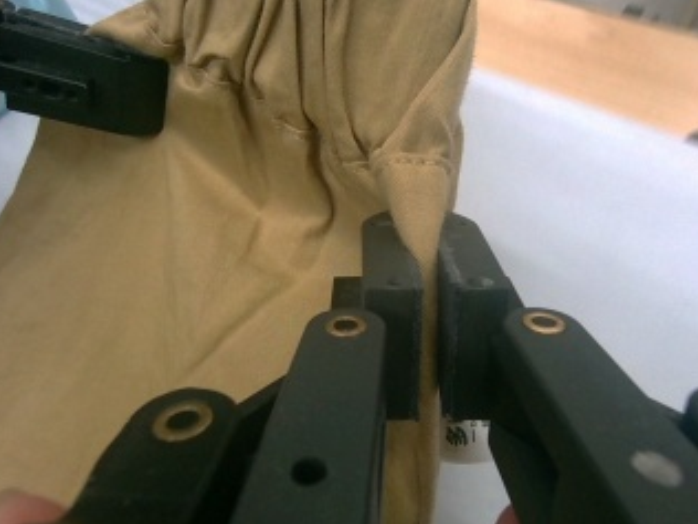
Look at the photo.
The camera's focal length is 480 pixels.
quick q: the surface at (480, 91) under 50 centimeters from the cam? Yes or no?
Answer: yes
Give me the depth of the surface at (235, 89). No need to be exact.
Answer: 13 centimeters
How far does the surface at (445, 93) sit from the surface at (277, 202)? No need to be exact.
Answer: 6 centimeters
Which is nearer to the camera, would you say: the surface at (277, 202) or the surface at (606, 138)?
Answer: the surface at (277, 202)
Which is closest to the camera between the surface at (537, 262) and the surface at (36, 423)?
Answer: the surface at (36, 423)
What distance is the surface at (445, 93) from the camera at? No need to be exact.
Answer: 10 centimeters
